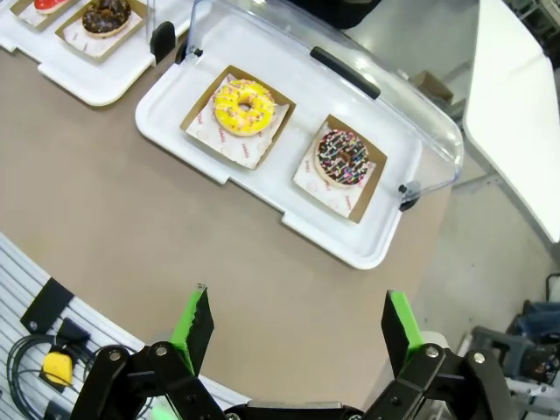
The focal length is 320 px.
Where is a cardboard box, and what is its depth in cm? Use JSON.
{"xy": [238, 73], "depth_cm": 47.8}
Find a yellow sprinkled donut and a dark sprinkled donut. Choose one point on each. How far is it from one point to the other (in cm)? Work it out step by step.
Yellow sprinkled donut: pixel (243, 122), depth ≈ 45.8 cm
Dark sprinkled donut: pixel (106, 17), depth ≈ 42.0 cm
Offset in the image plane ≈ 33.5 cm
Depth offset = 45.8 − 42.0 = 3.8 cm
Total distance = √(offset in the image plane² + depth offset²) = √(33.5² + 3.8²) = 33.7 cm
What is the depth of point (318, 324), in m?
0.48
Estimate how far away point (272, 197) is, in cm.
48.1
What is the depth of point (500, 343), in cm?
163.1
